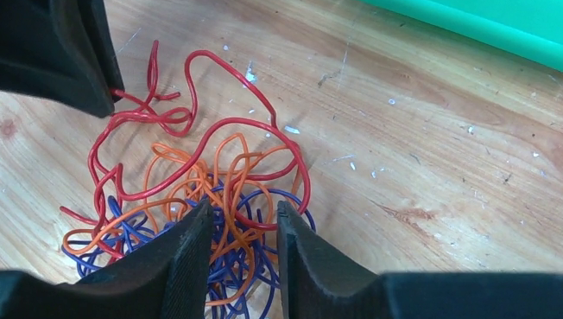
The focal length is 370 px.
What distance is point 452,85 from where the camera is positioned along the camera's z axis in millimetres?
195

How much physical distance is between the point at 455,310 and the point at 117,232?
0.200 metres

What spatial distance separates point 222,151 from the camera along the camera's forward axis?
208 millimetres

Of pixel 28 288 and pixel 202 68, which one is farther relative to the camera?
pixel 202 68

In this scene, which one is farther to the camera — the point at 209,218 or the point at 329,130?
the point at 329,130

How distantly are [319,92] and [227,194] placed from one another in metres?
0.077

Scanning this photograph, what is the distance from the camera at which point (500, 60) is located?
19.4cm

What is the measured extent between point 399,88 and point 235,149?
0.094m

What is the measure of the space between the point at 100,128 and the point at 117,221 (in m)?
0.069

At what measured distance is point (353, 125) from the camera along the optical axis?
0.198 m

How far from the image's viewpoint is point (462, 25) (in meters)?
0.171

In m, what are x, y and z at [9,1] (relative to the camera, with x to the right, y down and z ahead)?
(-0.100, -0.058, 0.130)

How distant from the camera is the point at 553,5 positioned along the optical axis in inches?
5.99

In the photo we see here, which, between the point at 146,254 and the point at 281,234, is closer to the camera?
the point at 146,254

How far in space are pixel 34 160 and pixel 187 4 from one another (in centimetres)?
14.4

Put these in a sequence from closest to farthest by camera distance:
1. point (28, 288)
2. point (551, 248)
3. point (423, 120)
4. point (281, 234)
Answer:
point (28, 288)
point (281, 234)
point (551, 248)
point (423, 120)

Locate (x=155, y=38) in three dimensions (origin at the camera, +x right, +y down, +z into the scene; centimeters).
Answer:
(-8.3, -8.0, 24.2)

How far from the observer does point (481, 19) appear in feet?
0.543

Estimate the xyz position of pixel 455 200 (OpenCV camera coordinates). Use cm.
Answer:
(8.1, 1.9, 17.8)

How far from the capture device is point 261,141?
0.674 ft

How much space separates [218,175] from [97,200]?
0.073 meters

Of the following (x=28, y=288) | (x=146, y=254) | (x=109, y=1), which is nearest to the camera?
(x=28, y=288)

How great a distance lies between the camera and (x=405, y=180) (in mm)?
185
